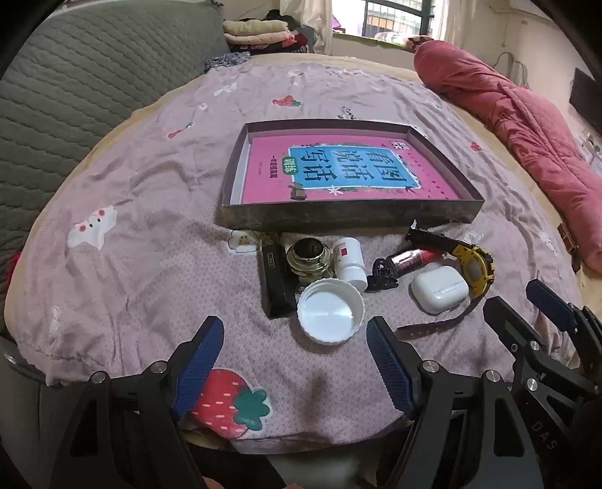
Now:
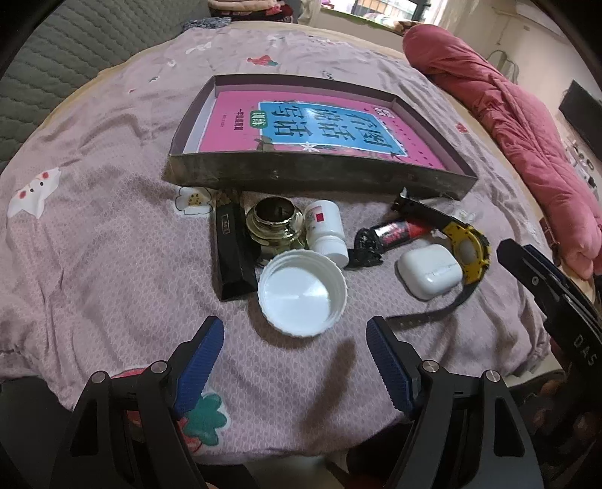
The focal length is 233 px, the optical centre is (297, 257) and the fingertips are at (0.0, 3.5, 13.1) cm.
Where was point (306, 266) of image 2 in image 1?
[334, 291]
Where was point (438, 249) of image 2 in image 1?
[446, 270]
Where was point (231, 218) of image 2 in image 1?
[275, 256]
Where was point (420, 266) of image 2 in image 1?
[429, 286]
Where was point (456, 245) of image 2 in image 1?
[465, 264]
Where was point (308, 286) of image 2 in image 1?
[336, 306]
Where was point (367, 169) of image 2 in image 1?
[383, 207]
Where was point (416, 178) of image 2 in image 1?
[427, 209]
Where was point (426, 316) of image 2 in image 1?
[434, 327]
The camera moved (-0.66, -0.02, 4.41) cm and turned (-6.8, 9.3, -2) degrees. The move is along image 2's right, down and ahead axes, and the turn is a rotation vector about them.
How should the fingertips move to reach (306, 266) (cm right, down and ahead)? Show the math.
Match in image 1: (334, 291)
Lens distortion: small
Without the rotation = (334, 291) rotated by (6.8, -9.3, 2) degrees = (295, 263)
Shift in x = 295 - 306 = -11 px
Pixels from centre = 295 - 297 = -2 px
Depth = (focal length · move right - pixels from centre · move ahead) / shift = (233 · (-0.66) - (-2) · 4.41) / (-11) = (-153.78 - (-8.82)) / (-11) = -144.96 / (-11) = 13.2 cm
Right of the camera = (x - centre x) · depth / focal length = (306 - 297) · 13.2 / 233 = 0.5 cm
Down from the camera = (y - centre y) · depth / focal length = (266 - 257) · 13.2 / 233 = 0.5 cm
Offset = (right, down, depth) - fingertips = (0.5, 0.5, 13.2) - (0.0, 3.5, 13.1) = (0.5, -3.0, 0.1) cm
Between the fingers? no
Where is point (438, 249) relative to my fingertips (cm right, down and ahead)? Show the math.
Match in image 1: (446, 270)
Lens distortion: too large to triangulate
Depth ≈ 17.2 cm
Right of the camera ≈ 12.0 cm
Down from the camera ≈ -0.7 cm
Offset = (right, down, depth) - fingertips = (12.0, -0.7, 17.2) - (0.0, 3.5, 13.1) = (12.0, -4.2, 4.1) cm
Between the fingers? no
